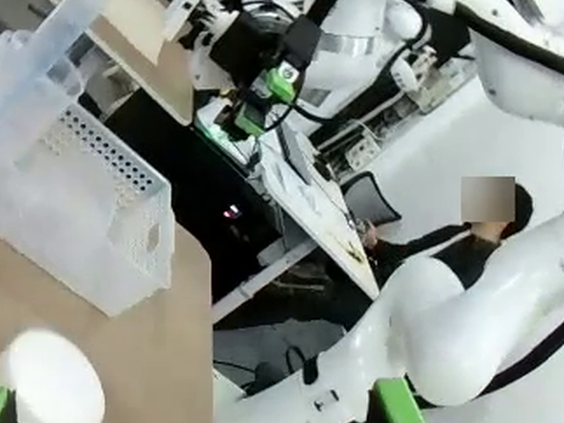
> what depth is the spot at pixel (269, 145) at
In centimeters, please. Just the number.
216
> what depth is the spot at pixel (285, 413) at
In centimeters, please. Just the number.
82
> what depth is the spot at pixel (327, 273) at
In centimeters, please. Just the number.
246
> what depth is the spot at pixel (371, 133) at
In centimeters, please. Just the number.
493
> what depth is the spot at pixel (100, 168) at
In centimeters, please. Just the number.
73
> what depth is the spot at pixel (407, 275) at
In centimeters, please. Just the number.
85
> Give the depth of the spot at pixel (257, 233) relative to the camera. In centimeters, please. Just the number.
290
